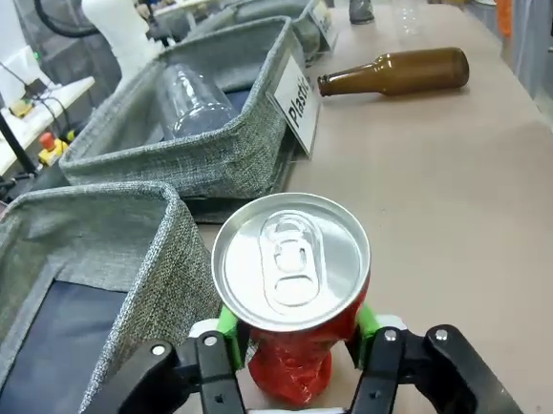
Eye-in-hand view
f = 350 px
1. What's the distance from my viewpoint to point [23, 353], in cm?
It's about 23.7 centimeters away.
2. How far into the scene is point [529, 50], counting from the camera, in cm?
It's 147.3 centimeters away.
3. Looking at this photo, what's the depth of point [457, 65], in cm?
Around 36.5 centimeters.
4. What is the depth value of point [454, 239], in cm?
Close to 24.4 centimeters.
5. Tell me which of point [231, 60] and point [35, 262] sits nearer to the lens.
I'd say point [35, 262].
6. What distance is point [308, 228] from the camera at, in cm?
12.8 centimeters.
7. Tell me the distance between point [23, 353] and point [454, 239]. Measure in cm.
About 38.4 centimeters.
